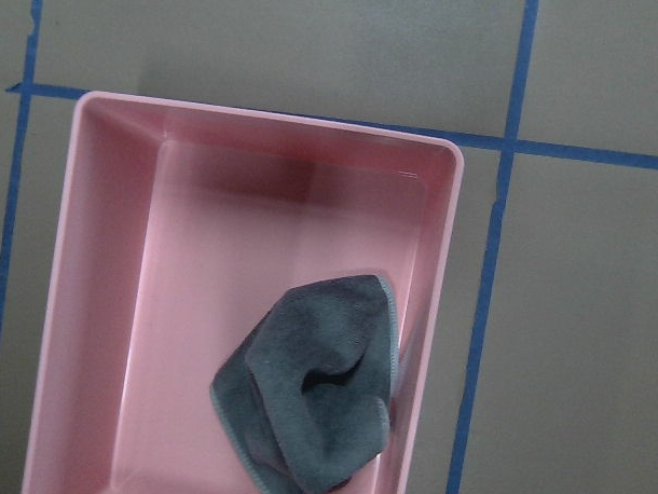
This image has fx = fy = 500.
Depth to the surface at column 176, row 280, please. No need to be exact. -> 42 cm
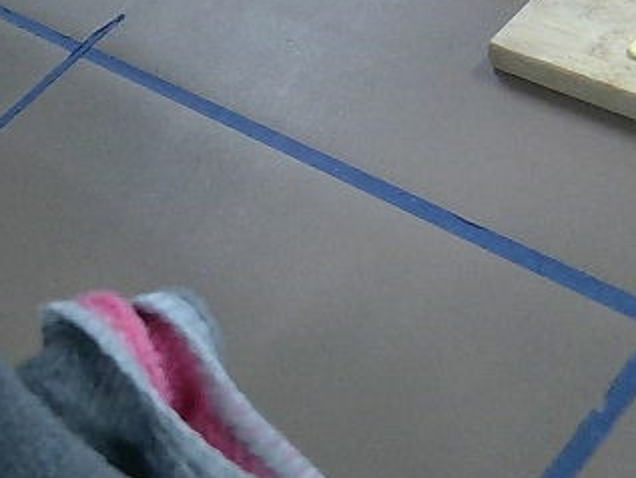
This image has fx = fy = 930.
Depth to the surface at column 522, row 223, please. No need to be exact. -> 43 cm
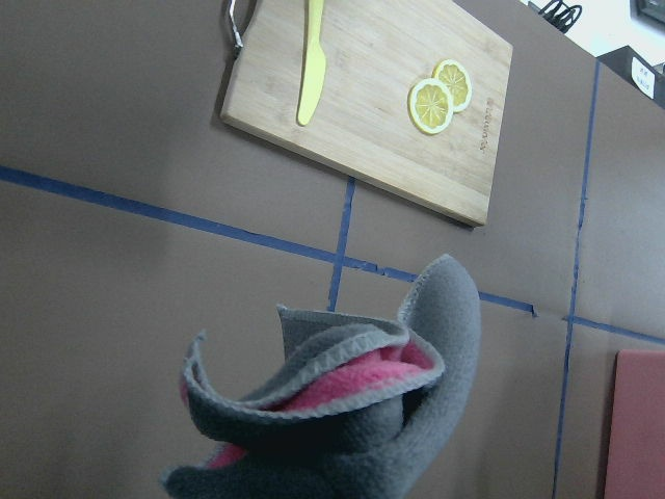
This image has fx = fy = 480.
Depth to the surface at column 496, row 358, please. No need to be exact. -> 60 cm
